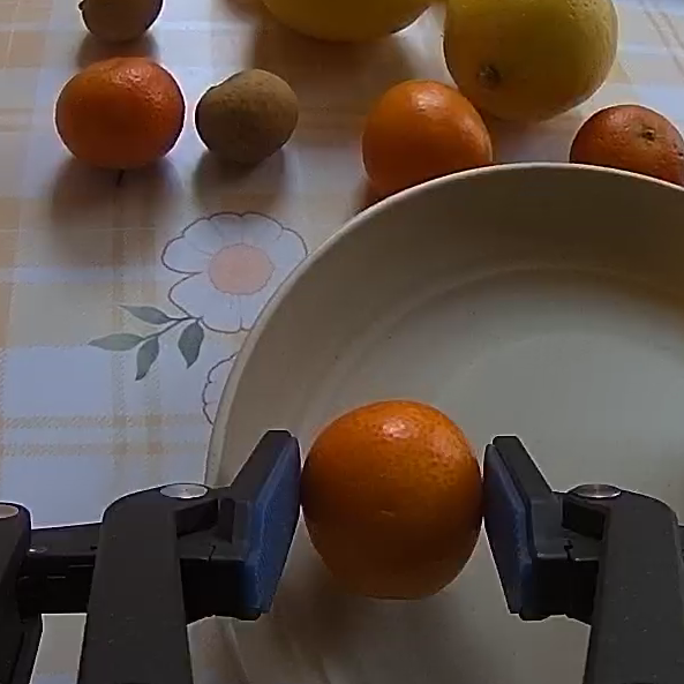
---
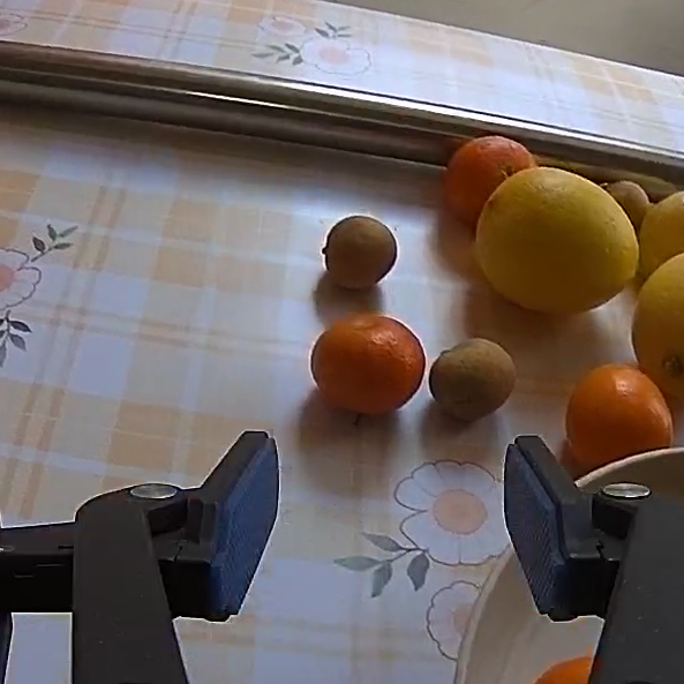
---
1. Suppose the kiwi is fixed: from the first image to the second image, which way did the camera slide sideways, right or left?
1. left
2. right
1
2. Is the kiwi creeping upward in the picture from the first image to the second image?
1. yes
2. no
2
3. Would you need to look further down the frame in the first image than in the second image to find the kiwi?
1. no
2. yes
1
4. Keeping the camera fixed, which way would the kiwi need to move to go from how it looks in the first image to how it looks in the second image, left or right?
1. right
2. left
1
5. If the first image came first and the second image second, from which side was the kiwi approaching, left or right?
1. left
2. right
1
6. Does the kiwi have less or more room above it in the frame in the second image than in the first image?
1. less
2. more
2
